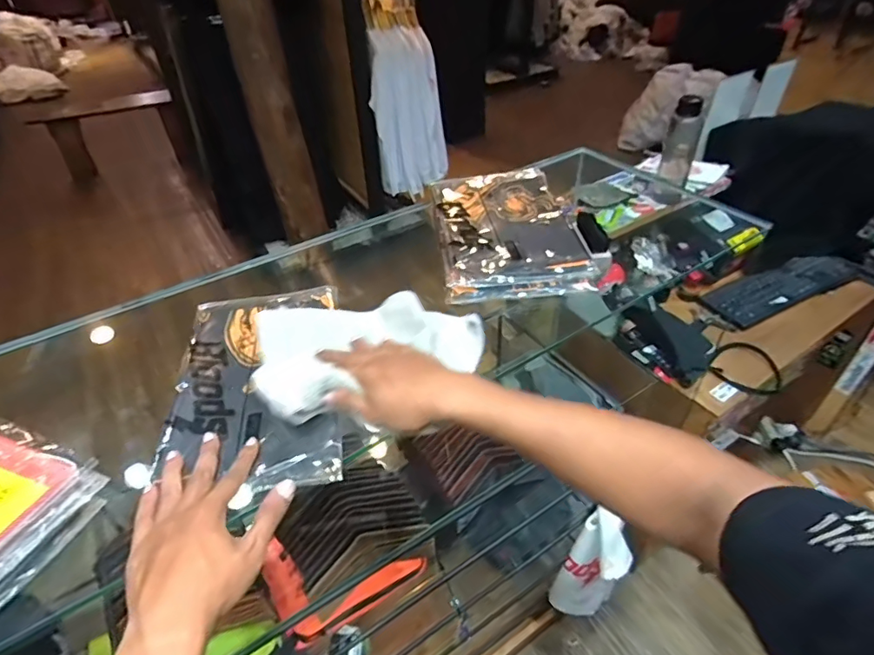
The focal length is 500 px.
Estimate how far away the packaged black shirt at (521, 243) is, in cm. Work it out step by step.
Edge pixels: (442, 257), (610, 257)
Real size ≈ 25.7 cm
Size in the image = 610 − 442 = 168 px
Distance = focal length × real size / size in the image = 500 × 25.7 / 168 = 76.5 cm
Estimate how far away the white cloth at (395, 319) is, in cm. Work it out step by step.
Edge pixels: (251, 375), (485, 342)
Real size ≈ 27.2 cm
Size in the image = √((485 − 251)² + (375 − 342)²) = 236 px
Distance = focal length × real size / size in the image = 500 × 27.2 / 236 = 57.6 cm
